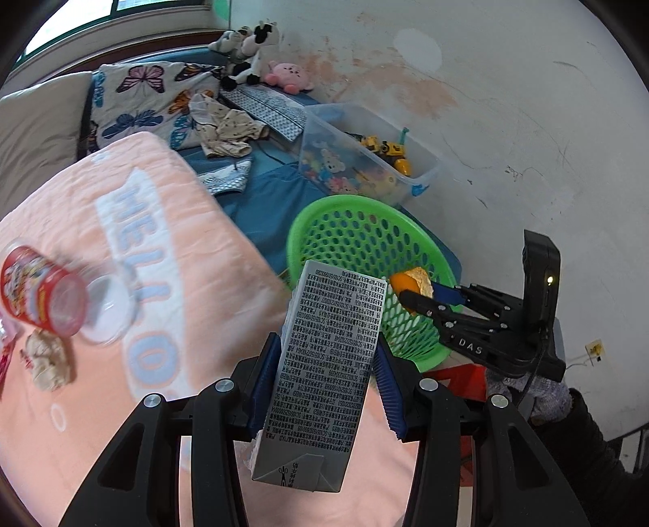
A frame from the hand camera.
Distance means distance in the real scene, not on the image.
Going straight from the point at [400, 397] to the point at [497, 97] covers 89.8cm.
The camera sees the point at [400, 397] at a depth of 7.4cm.
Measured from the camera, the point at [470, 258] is 87.0cm away.
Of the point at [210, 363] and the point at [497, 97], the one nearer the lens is the point at [210, 363].
